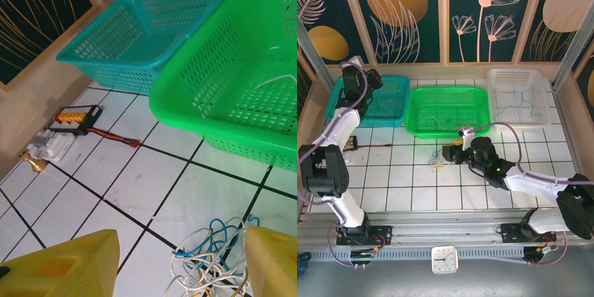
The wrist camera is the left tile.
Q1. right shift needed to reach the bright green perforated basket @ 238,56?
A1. yes

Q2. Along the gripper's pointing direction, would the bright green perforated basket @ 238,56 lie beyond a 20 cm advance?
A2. yes

